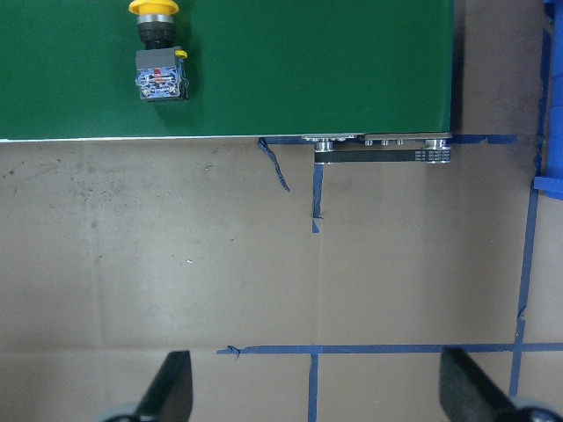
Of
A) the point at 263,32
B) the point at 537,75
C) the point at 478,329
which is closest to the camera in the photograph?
the point at 263,32

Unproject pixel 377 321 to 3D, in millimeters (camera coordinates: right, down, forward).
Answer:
(108, 126, 468)

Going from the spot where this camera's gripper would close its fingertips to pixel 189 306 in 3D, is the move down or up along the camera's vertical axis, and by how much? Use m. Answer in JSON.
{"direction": "down", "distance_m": 0.050}

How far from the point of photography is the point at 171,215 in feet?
1.470

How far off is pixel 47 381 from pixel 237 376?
0.221 m

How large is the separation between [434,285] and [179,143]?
1.058ft

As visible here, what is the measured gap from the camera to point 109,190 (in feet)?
1.453

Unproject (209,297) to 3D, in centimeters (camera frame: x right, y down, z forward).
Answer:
(-8.3, 9.8, 46.3)

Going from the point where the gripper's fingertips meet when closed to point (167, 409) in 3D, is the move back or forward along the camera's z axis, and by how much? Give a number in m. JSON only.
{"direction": "back", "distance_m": 0.044}

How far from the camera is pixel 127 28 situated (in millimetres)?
356

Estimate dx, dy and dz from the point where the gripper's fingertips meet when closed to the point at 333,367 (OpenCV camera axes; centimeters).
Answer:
(4.7, 12.4, 31.6)

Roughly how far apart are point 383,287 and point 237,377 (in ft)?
0.654

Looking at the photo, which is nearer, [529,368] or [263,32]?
[263,32]

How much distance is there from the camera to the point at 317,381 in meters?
0.479

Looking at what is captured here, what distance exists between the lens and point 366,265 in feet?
1.506

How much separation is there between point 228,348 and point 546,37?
0.482 meters

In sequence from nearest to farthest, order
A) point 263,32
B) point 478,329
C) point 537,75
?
point 263,32 < point 537,75 < point 478,329

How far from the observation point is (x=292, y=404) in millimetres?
483

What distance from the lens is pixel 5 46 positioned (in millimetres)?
356

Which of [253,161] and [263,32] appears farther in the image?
[253,161]

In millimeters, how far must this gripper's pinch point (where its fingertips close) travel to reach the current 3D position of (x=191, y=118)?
265

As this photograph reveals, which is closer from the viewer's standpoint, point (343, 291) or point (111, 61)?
point (111, 61)

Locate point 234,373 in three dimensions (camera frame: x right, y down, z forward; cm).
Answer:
(-5.7, 18.9, 47.6)

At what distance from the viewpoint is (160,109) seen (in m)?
0.364

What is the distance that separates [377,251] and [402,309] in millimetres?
75

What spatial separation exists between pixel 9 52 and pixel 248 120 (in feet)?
0.716

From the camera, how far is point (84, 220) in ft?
1.469
